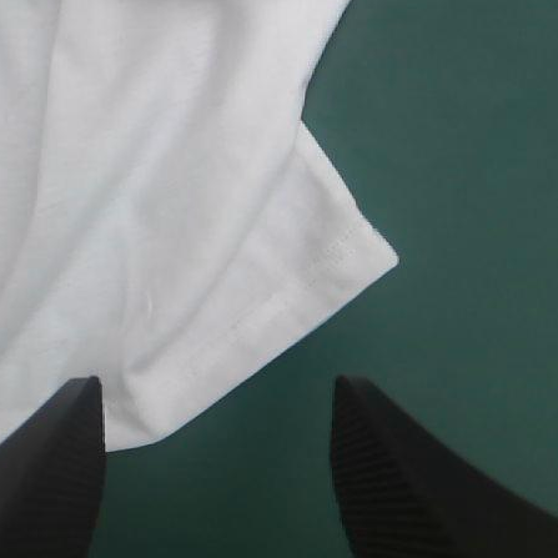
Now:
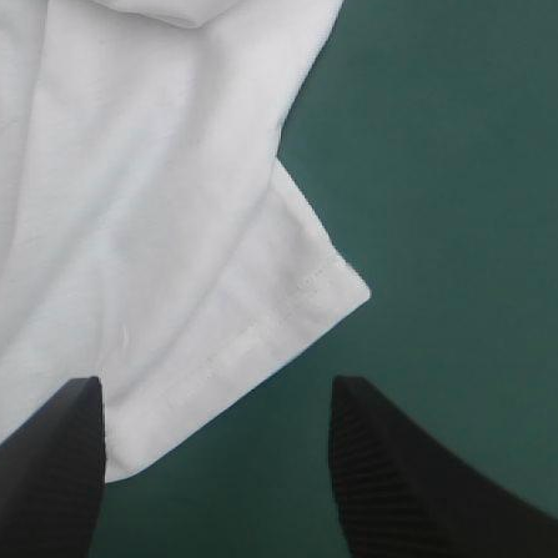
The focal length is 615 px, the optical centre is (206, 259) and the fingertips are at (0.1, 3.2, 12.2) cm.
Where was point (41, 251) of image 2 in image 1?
[63, 217]
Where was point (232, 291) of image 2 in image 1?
[256, 257]
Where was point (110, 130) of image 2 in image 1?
[130, 92]
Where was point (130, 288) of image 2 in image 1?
[153, 255]
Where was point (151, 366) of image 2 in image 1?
[175, 333]
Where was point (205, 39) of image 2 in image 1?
out of view
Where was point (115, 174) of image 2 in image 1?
[135, 137]
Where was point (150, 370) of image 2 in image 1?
[174, 337]
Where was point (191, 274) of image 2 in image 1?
[214, 240]
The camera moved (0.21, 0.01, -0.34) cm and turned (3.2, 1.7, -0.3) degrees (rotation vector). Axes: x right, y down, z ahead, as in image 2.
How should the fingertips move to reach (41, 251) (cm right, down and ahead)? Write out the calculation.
In image 1: (63, 217)
Lens distortion: small
With the camera's turn undone = (63, 217) rotated by (-3.2, -1.7, 0.3) degrees = (44, 250)
Parallax in x = 44 - 41 = 3 px, too small to triangulate
Depth by eye ≈ 26.0 cm
Right of the camera = (x - centre x) * depth / focal length = (41 - 206) * 26.0 / 615 = -7.0 cm
Down from the camera = (y - centre y) * depth / focal length = (251 - 259) * 26.0 / 615 = -0.3 cm
From the fingertips = (right, down, depth) - fingertips = (-7.0, -0.3, 26.0) - (0.1, 3.2, 12.2) = (-7.1, -3.5, 13.8) cm
Is that point where the fingertips would close? no
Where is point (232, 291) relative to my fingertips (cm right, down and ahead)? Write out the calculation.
In image 1: (256, 257)
Lens distortion: small
With the camera's turn undone = (256, 257) rotated by (-3.2, -1.7, 0.3) degrees = (238, 292)
Parallax in x = 238 - 232 = 6 px, too small to triangulate
Depth by eye ≈ 26.4 cm
Right of the camera = (x - centre x) * depth / focal length = (232 - 206) * 26.4 / 615 = 1.1 cm
Down from the camera = (y - centre y) * depth / focal length = (291 - 259) * 26.4 / 615 = 1.4 cm
From the fingertips = (right, down, depth) - fingertips = (1.1, 1.4, 26.4) - (0.1, 3.2, 12.2) = (1.0, -1.8, 14.2) cm
Is that point where the fingertips would close? no
